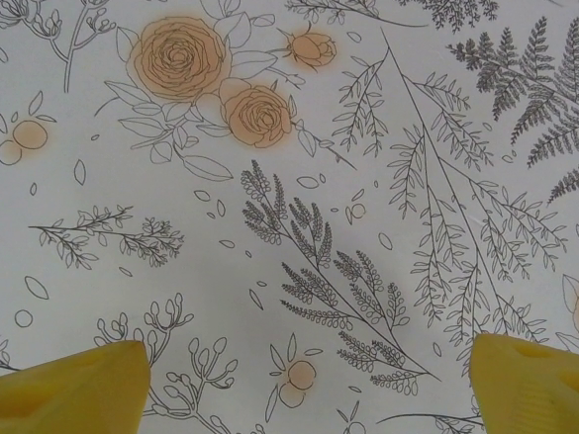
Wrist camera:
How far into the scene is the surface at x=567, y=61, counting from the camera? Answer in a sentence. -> The range from the camera to the surface at x=567, y=61 is 17.8 cm.
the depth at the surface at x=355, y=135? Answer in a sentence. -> The surface at x=355, y=135 has a depth from the camera of 16.2 cm.
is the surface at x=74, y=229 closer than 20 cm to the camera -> Yes.
